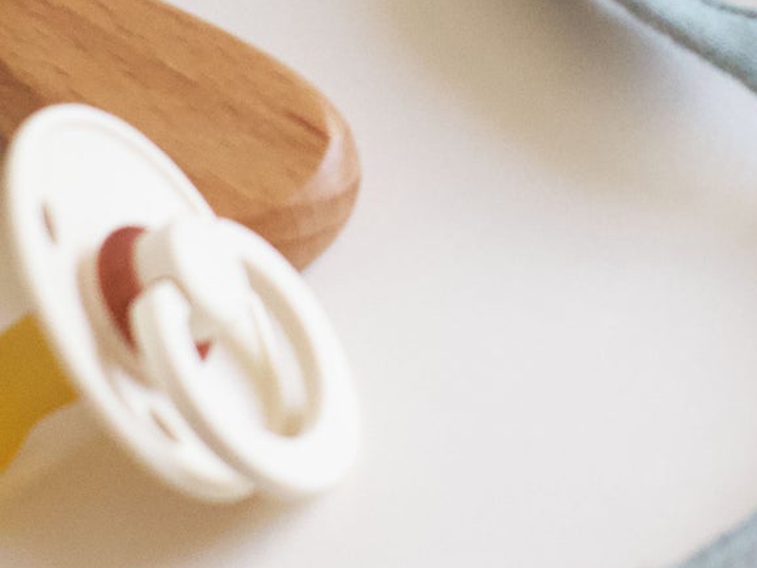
[request] Work out how far the pacifier handle ring at pixel [214, 407] is from the surface at [660, 357].
(A) 137 millimeters
(B) 206 millimeters
(C) 61 millimeters
(D) 91 millimeters
[reply] C
[request] Work out how far the surface at [652, 240] is from the surface at [339, 563].
(A) 41 millimeters
(B) 133 millimeters
(C) 61 millimeters
(D) 90 millimeters
[reply] C
[request] Camera-to-surface at [339, 563] range?
(A) 532 millimeters
(B) 1072 millimeters
(C) 374 millimeters
(D) 755 millimeters
[reply] A
[request] What distance separates the pacifier handle ring from the camera?
(A) 253 millimeters
(B) 520 millimeters
(C) 1069 millimeters
(D) 123 millimeters
[reply] B
[request] Depth estimate for the surface at [660, 357], please.
(A) 203 millimeters
(B) 334 millimeters
(C) 549 millimeters
[reply] C
[request] Does the surface at [142, 75] lie beyond 780 millimeters of the camera?
(A) No
(B) Yes
[reply] A
[request] what is distance of the surface at [652, 240] to the camera
(A) 285 millimeters
(B) 562 millimeters
(C) 203 millimeters
(D) 400 millimeters
[reply] B
